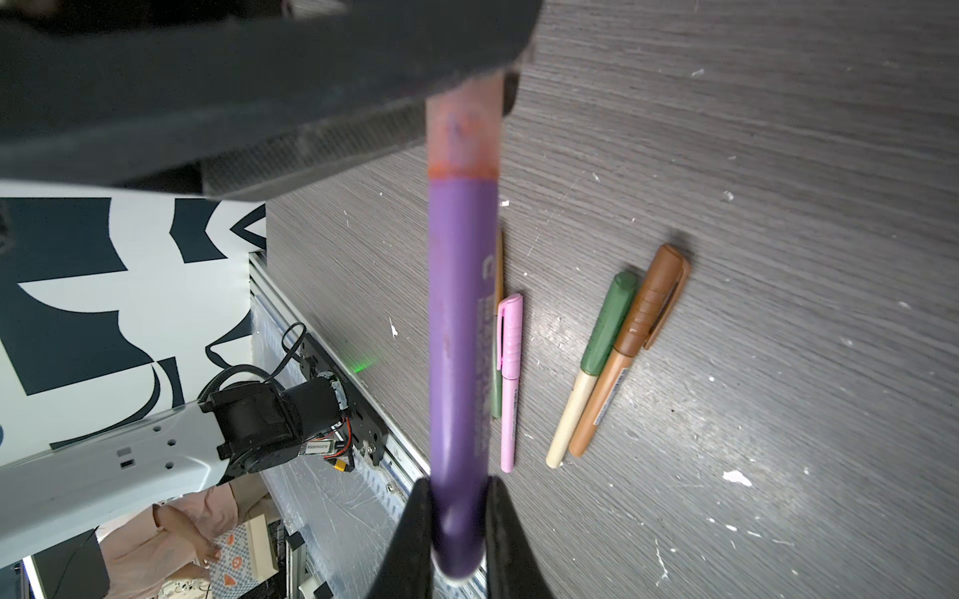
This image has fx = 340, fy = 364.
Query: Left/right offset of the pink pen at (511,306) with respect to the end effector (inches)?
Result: right by 1.2 in
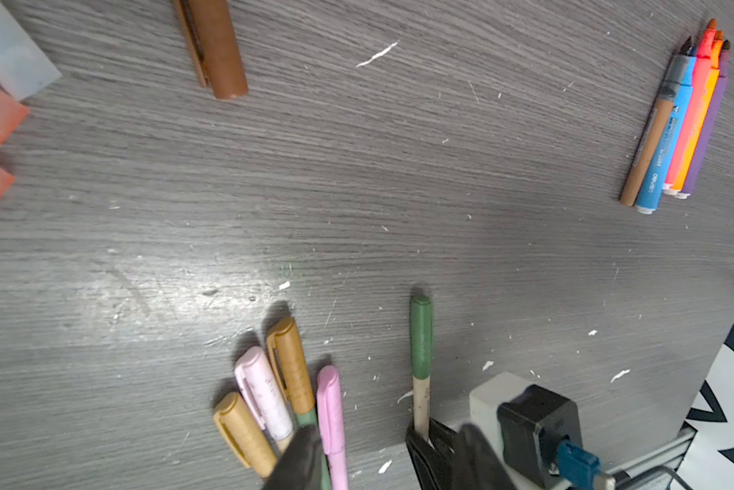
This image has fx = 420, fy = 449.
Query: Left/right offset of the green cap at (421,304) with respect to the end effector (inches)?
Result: right by 1.0 in
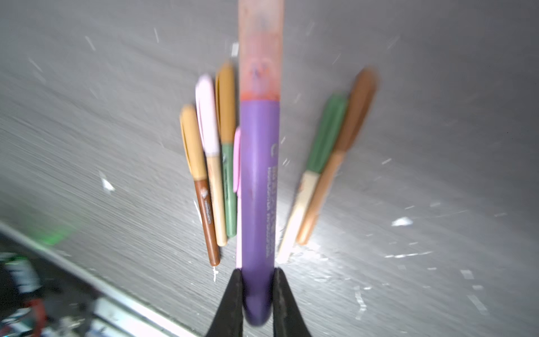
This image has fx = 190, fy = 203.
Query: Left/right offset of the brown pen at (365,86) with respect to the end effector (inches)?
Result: right by 3.0 in
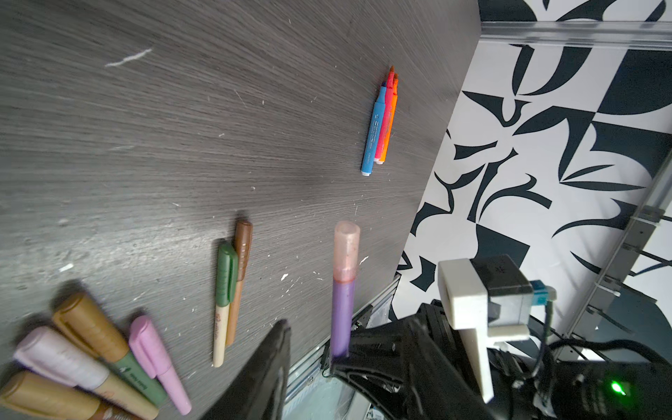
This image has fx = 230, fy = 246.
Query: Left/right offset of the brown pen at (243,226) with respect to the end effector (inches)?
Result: left by 3.4 in
